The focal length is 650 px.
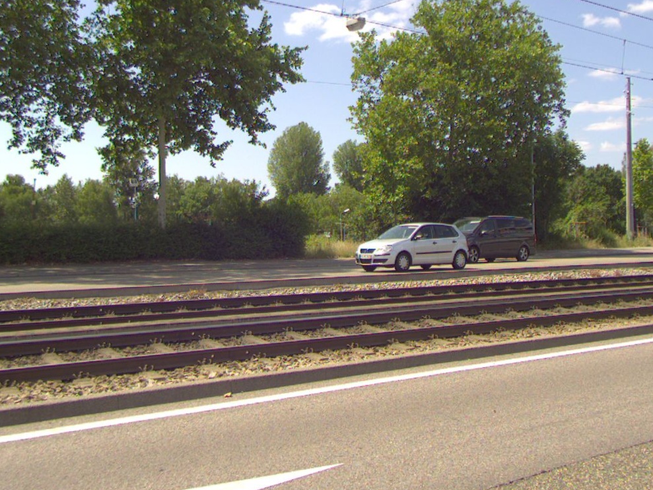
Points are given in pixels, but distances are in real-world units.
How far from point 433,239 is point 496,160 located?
62.0 feet

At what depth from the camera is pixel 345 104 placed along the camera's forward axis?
129 feet

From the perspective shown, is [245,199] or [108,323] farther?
[245,199]

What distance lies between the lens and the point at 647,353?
7636 mm

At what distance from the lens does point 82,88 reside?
24581 mm

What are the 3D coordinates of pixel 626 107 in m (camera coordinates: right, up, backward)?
(22.73, 10.07, -51.34)

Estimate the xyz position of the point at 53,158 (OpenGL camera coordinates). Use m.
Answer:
(-10.91, 3.31, -25.02)

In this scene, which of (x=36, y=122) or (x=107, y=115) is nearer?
(x=36, y=122)

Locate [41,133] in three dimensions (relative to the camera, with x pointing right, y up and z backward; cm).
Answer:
(-1139, 426, -2490)

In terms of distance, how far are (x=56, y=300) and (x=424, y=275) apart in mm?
9088

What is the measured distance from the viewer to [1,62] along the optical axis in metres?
21.0

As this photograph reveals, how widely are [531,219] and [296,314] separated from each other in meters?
34.3

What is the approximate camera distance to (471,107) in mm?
33701

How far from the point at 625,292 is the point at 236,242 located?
1730cm

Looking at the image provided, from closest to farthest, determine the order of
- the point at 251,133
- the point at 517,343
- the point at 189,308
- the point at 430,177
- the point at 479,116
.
the point at 517,343 → the point at 189,308 → the point at 251,133 → the point at 479,116 → the point at 430,177

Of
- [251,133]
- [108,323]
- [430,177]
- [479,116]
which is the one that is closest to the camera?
[108,323]

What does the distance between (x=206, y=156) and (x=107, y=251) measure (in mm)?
8022

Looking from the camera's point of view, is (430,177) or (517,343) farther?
(430,177)

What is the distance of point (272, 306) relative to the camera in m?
11.0

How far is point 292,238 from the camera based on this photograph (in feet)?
99.3

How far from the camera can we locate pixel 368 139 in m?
34.2

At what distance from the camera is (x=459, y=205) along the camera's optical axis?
123 ft

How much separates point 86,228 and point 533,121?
27440 millimetres
